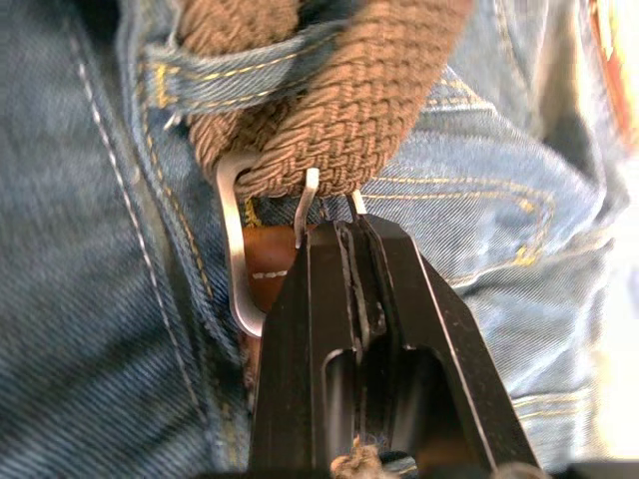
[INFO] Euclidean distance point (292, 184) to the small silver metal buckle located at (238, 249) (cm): 2.1
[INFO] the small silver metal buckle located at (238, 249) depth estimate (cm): 9.1
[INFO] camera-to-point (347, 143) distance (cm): 9.0
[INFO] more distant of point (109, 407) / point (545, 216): point (545, 216)
